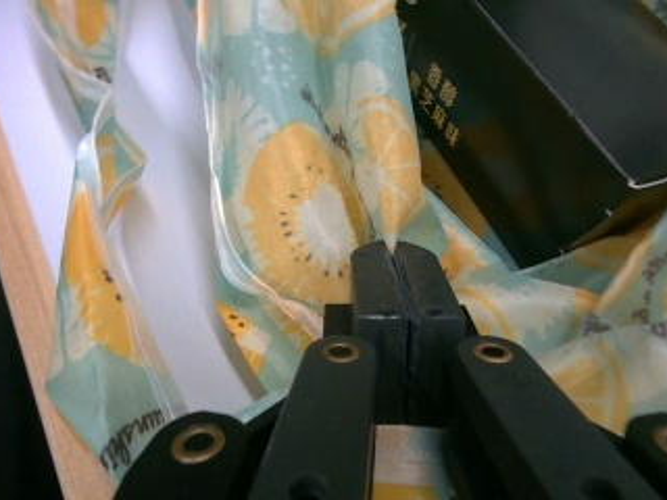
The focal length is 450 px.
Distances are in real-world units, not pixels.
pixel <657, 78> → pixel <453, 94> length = 2 in
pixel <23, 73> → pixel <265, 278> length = 5 in
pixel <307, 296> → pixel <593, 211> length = 3 in
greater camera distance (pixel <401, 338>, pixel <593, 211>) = Pixel <593, 211>
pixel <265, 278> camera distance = 4 in
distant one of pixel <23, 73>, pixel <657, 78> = Pixel <23, 73>
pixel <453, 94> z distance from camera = 5 in
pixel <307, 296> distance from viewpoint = 4 in
